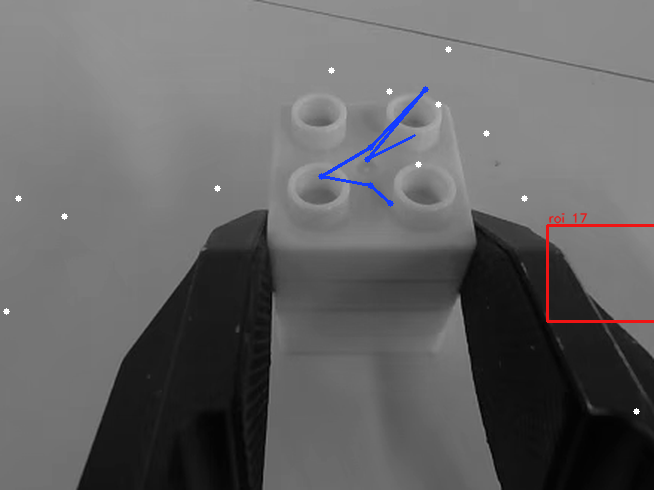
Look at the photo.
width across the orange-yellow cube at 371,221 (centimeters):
3.0
